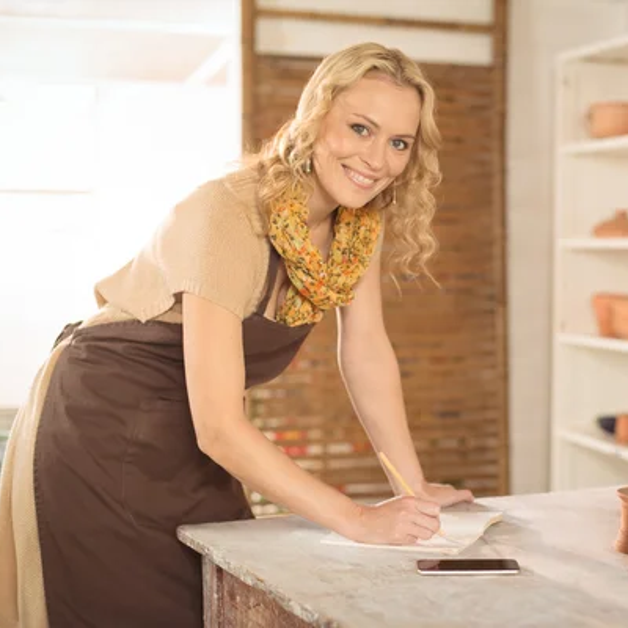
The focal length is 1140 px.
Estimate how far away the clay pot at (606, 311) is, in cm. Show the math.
Edges: (605, 292), (601, 336)
Actual span across the view: about 17.7 cm
Span in the image = sqrt((605 - 601)^2 + (336 - 292)^2) = 44 px
Depth = focal length * actual span / span in the image = 1140 * 17.7 / 44 = 458.6 cm
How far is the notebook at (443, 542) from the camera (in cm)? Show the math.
Edges: (321, 539), (486, 530)
Actual span across the view: about 27.3 cm
Span in the image = sqrt((486 - 321)^2 + (539 - 530)^2) = 165 px
Depth = focal length * actual span / span in the image = 1140 * 27.3 / 165 = 188.6 cm
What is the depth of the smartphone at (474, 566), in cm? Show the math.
Edges: (416, 566), (520, 566)
Actual span across the view: about 15.1 cm
Span in the image = 520 - 416 = 104 px
Depth = focal length * actual span / span in the image = 1140 * 15.1 / 104 = 165.5 cm
